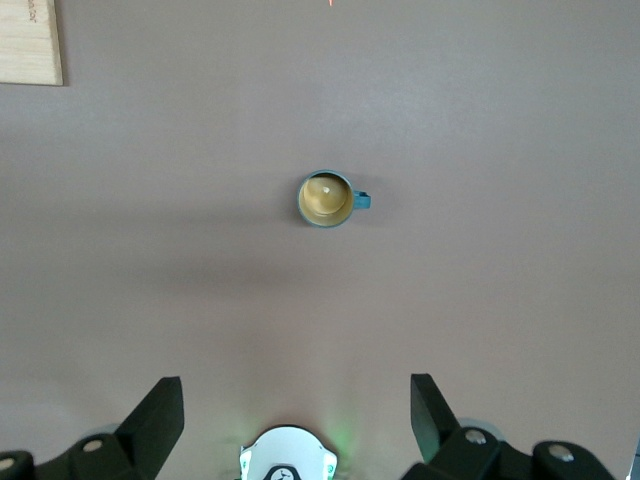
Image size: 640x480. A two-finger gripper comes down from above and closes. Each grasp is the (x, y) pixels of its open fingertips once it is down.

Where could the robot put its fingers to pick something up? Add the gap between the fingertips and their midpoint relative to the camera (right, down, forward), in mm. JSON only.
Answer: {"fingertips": [[321, 182], [351, 224]], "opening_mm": 85, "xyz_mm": [22, -61, 626]}

